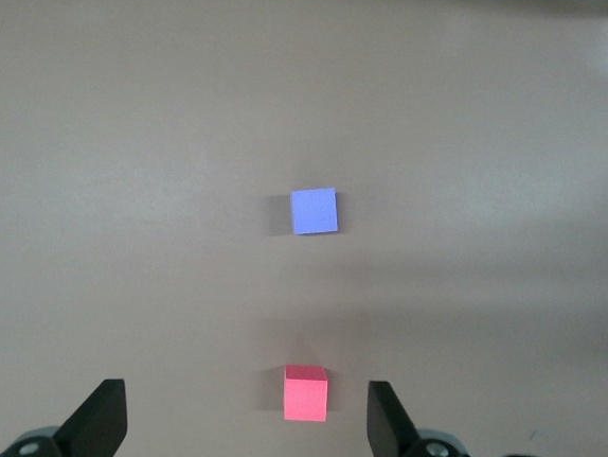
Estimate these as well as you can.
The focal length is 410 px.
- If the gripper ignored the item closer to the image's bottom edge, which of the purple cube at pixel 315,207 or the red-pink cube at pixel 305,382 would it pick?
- The purple cube.
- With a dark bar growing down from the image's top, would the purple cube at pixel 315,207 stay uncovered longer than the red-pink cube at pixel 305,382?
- No.
